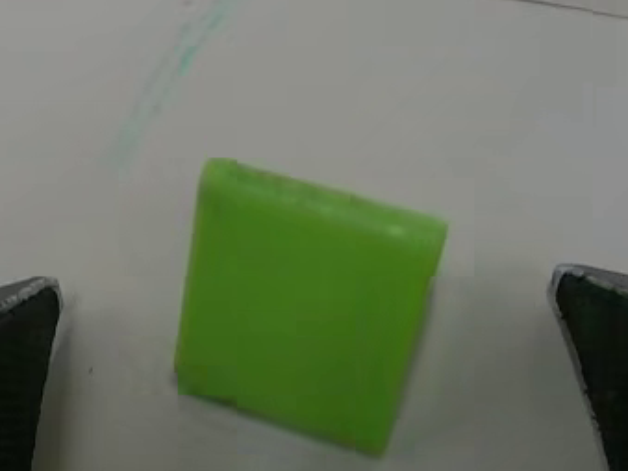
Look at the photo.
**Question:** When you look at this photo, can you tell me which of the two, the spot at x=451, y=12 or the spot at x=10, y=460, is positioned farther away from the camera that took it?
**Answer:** That would be the spot at x=451, y=12.

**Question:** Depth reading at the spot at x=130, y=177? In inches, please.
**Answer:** I'd estimate 4.6 inches.

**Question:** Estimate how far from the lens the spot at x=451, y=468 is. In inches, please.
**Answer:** Maybe 3.8 inches.

